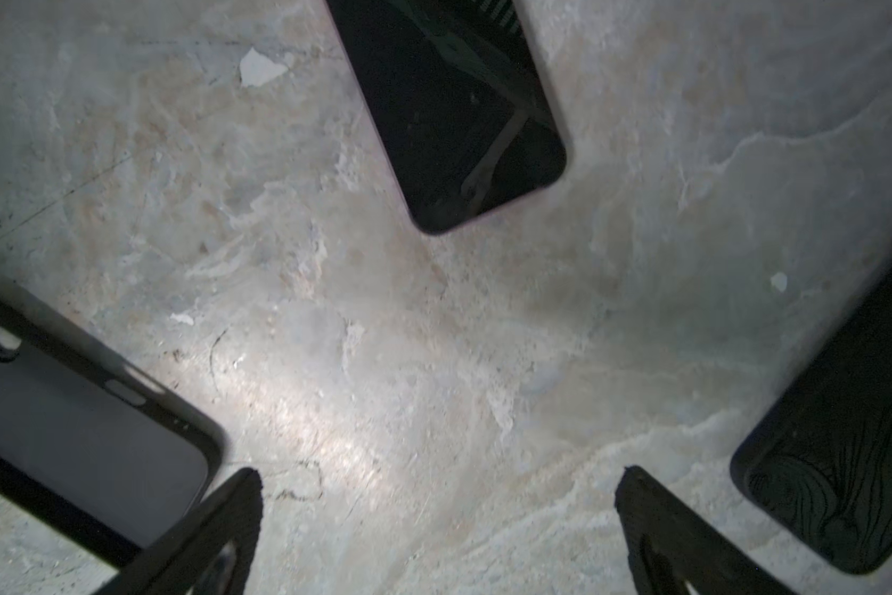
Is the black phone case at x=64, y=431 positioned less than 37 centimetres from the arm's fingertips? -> Yep
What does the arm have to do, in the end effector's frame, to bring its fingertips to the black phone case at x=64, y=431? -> 17.9 centimetres left, 5.1 centimetres down and 6.6 centimetres forward
